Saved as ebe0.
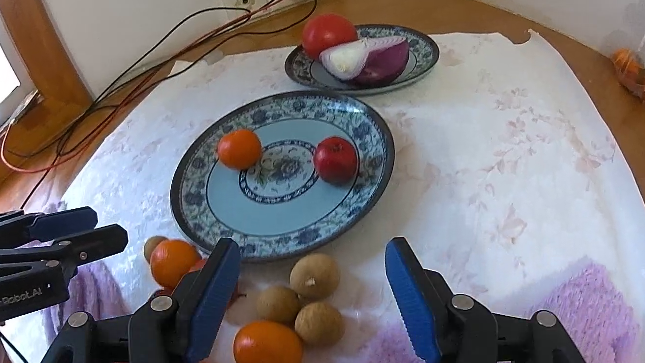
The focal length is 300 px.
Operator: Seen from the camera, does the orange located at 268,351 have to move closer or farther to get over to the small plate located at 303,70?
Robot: farther
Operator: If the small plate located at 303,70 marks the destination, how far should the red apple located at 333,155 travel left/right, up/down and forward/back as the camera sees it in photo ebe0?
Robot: left 2.4 centimetres, up 10.4 centimetres, forward 14.1 centimetres
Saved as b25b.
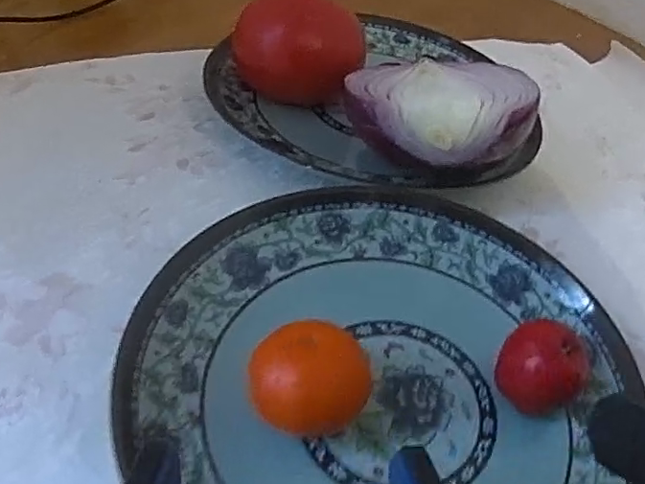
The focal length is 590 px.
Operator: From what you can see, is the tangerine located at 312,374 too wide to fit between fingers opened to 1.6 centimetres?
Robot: yes
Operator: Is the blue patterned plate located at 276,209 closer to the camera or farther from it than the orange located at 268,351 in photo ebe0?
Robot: farther
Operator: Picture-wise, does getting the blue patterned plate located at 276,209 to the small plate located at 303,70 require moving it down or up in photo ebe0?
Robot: up
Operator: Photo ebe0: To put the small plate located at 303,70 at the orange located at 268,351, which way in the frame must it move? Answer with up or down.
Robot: down
